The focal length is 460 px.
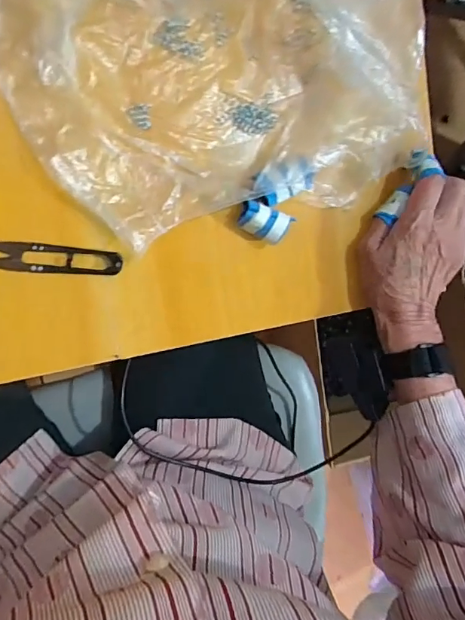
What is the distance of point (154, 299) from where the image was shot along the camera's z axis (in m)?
0.37

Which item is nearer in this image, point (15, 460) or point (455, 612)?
point (455, 612)

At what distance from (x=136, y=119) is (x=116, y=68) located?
0.04m

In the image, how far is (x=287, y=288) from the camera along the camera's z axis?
39.9 cm

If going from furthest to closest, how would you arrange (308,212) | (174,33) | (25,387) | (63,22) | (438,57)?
(438,57) > (25,387) > (308,212) > (174,33) > (63,22)

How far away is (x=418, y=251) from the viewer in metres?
0.37

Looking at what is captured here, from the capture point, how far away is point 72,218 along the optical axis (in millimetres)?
339

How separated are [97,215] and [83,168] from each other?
37mm

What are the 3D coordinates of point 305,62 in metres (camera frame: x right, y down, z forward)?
(0.060, -0.203, 0.364)

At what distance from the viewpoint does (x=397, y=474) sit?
1.290 ft

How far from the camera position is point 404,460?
15.30 inches

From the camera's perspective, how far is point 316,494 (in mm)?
569

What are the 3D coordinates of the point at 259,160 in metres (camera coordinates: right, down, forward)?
(0.022, -0.121, 0.363)

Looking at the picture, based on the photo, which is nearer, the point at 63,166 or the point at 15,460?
the point at 63,166

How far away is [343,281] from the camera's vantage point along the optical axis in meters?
0.41

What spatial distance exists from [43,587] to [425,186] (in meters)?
0.38

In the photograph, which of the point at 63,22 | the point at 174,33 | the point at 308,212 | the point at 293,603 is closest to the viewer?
the point at 293,603

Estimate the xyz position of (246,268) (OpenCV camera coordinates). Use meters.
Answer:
(0.012, -0.036, 0.387)

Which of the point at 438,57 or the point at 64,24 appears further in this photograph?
the point at 438,57

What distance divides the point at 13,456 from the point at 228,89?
36.7cm

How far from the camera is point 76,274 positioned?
0.35 meters

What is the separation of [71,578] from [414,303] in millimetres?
308

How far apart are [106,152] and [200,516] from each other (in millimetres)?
280
